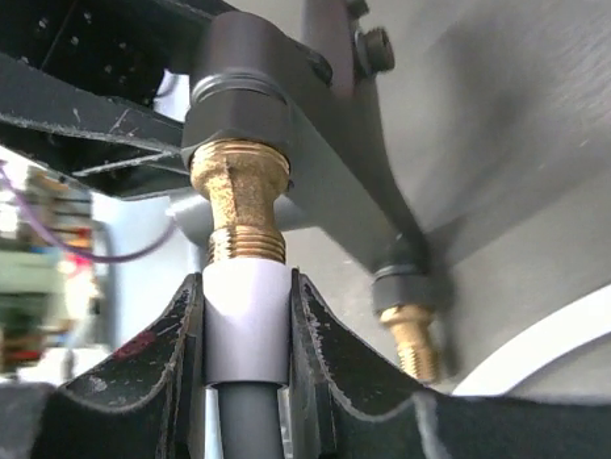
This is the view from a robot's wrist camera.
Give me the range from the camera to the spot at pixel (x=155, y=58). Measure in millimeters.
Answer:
197 mm
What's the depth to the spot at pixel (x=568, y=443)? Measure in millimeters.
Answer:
38 mm
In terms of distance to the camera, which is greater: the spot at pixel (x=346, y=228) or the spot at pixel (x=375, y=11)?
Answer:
the spot at pixel (x=375, y=11)
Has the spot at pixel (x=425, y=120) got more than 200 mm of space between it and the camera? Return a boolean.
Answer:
true
